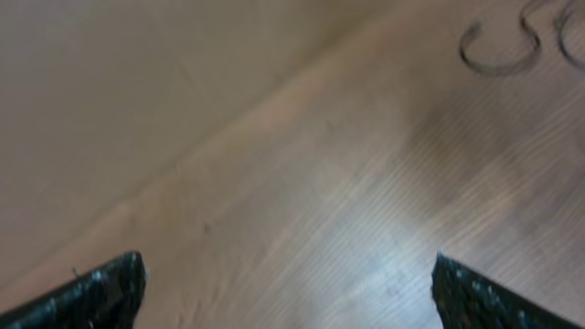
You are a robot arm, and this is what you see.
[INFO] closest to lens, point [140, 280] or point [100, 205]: point [140, 280]
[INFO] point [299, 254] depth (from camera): 41 cm
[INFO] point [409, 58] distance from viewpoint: 55 cm
